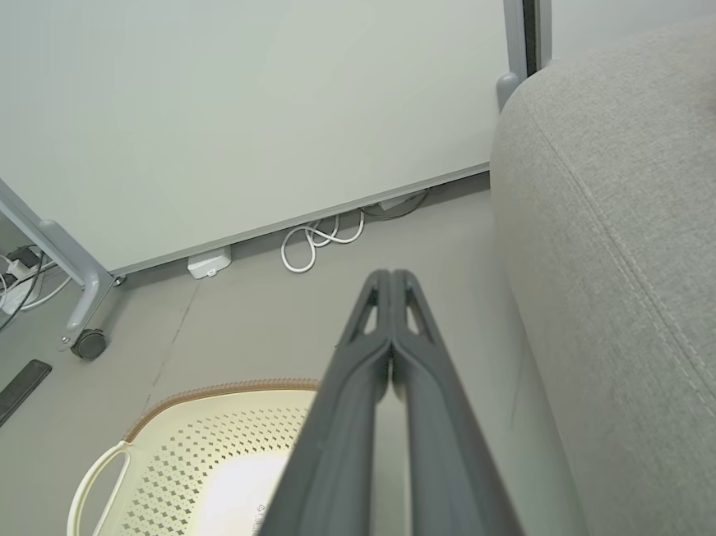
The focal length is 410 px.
Is it the case that the spot at (62,121) is closer to the camera than the spot at (33,269)? Yes or no?
Yes
How far into the scene is the spot at (495,251), counting from the camera in mm?
694 millimetres
Give the pixel coordinates of the basket. Not visible? Then just say None.
(200,461)
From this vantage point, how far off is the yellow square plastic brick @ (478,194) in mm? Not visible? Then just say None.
None
